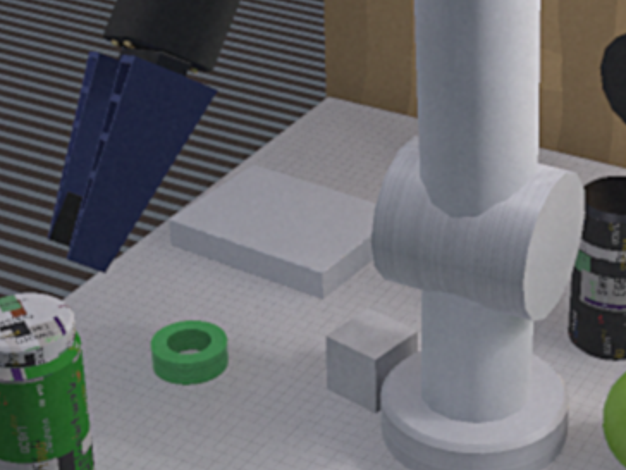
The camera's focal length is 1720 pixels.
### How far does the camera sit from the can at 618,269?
approx. 119.5 cm

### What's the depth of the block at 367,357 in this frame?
approx. 117.6 cm

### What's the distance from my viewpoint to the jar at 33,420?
approx. 102.8 cm

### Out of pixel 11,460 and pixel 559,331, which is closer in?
pixel 11,460

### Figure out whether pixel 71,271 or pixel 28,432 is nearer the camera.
pixel 28,432

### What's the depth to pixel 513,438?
approx. 110.9 cm

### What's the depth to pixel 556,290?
approx. 109.0 cm

